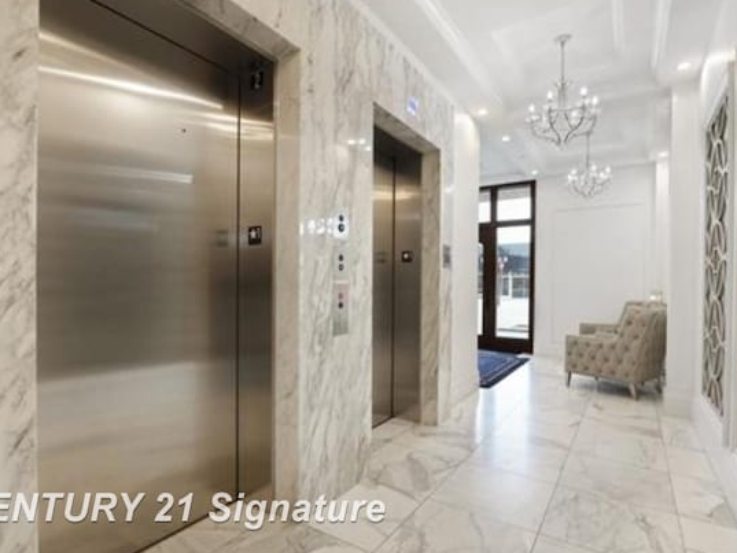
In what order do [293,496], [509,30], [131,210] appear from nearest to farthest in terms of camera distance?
[131,210], [293,496], [509,30]

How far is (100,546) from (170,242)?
4.90 feet

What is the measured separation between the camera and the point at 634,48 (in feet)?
13.5

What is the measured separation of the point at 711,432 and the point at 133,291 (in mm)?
4252

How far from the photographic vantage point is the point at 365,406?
306cm

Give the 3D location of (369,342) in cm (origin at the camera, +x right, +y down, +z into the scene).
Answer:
(0, 48, 312)

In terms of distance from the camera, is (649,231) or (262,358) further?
(649,231)

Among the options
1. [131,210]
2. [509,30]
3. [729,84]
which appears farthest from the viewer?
[509,30]

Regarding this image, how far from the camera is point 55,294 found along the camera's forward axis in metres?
1.78

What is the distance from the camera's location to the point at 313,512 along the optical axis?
2.50 metres

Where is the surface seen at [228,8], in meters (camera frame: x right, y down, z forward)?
(-0.68, -1.28, 2.04)

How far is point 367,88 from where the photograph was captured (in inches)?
119

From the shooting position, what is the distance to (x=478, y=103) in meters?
4.83

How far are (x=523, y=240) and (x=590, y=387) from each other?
11.4 ft

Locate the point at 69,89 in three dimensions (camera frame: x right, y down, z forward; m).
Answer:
(-1.31, -0.82, 1.83)

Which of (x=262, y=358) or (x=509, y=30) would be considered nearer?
(x=262, y=358)

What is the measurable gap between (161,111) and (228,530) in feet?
7.49

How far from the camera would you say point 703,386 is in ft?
13.8

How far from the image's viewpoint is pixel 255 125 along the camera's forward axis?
259 centimetres

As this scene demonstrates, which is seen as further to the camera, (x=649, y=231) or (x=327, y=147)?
(x=649, y=231)

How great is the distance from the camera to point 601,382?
598cm

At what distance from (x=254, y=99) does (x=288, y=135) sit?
1.29 ft

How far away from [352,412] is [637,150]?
673cm
